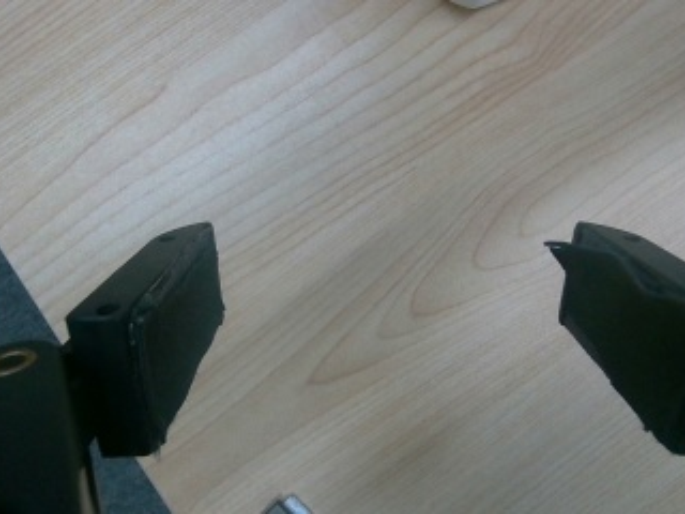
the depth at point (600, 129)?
I'd estimate 18.3 centimetres.
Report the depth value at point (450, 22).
It's about 18.9 centimetres away.
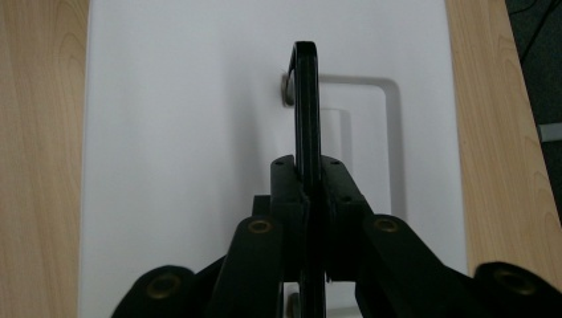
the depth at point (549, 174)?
I'd estimate 106.5 centimetres.
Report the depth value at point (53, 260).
It's about 23.8 centimetres away.
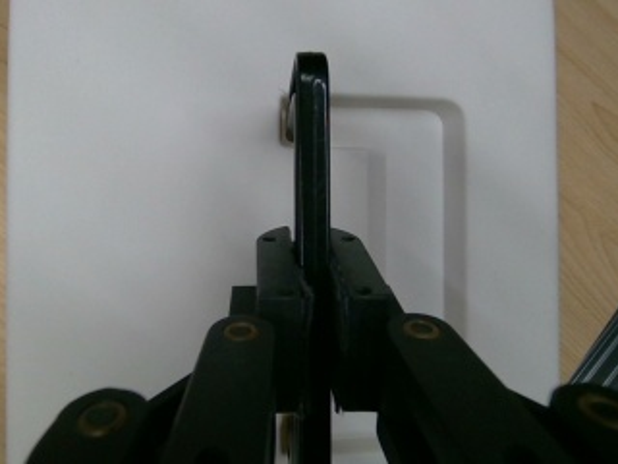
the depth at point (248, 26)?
I'd estimate 17.5 centimetres.
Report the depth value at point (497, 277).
It's about 20.5 centimetres away.
